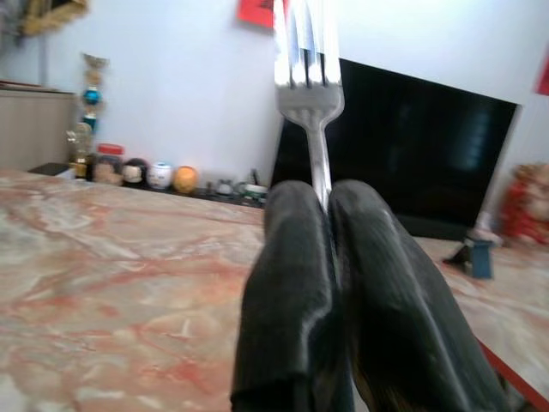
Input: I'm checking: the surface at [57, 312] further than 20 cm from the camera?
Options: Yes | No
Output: Yes
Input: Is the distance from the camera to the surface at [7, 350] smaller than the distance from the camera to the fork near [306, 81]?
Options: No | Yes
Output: No
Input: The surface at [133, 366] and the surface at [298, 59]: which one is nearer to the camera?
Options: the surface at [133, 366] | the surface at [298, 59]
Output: the surface at [298, 59]
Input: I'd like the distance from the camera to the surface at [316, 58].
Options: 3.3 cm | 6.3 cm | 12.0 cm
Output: 12.0 cm
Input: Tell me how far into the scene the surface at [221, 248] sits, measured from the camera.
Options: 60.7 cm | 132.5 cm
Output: 60.7 cm
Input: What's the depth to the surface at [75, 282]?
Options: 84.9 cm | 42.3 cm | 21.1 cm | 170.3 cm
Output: 42.3 cm
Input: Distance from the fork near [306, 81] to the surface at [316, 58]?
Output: 0.9 cm
